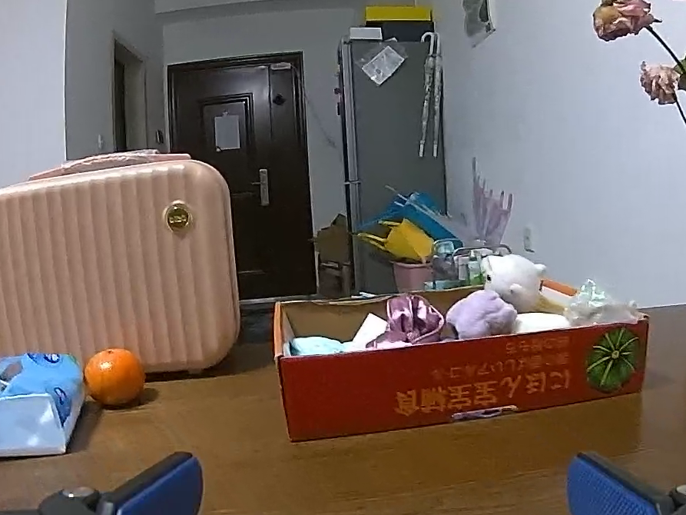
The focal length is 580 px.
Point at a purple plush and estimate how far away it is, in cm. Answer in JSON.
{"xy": [480, 314], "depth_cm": 50.7}
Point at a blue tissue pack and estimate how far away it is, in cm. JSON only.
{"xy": [18, 407], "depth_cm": 40.4}
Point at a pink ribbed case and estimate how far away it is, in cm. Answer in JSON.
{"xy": [106, 264], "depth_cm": 56.9}
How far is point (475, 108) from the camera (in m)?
2.552
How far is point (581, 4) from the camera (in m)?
1.427
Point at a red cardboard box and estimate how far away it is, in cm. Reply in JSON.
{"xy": [459, 395], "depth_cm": 46.3}
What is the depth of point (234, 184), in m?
4.760
